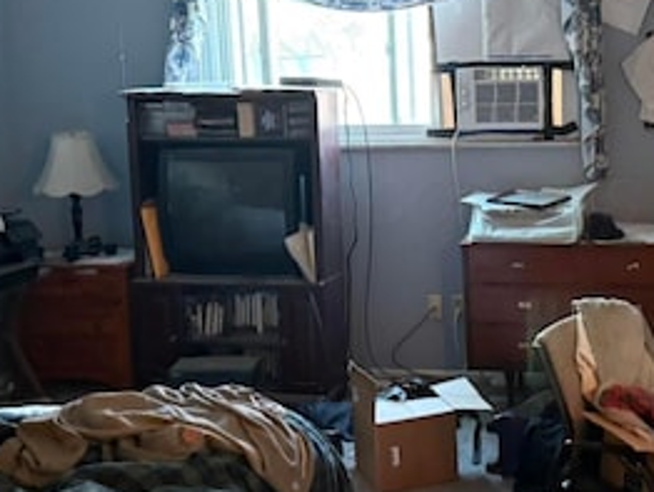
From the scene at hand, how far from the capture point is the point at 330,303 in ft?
15.5

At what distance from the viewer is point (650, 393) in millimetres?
2687

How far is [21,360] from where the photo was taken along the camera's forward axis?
4984mm

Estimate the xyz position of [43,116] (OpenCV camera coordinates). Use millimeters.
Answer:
(-1364, -640, 5460)

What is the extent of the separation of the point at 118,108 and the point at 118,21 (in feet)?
1.36

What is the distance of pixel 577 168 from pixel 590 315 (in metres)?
1.89

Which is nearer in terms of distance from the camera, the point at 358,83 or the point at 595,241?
the point at 595,241

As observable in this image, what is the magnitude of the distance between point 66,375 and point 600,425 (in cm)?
305

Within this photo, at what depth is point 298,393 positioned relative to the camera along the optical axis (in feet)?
15.8

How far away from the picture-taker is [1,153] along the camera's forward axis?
5436mm

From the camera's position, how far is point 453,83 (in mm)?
4743

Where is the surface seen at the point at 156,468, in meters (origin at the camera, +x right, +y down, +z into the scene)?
(-0.38, 0.50, 2.55)

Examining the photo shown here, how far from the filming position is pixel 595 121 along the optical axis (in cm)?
446

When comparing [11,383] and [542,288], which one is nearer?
[542,288]

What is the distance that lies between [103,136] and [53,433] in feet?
9.51

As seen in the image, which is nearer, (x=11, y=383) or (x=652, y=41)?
(x=652, y=41)

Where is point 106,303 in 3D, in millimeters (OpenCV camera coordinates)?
(-954, 248, 4911)

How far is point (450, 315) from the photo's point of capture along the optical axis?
492 cm

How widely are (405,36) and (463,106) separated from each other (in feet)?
1.48

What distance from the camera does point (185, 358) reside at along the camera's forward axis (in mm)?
4959

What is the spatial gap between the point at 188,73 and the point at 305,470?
110 inches
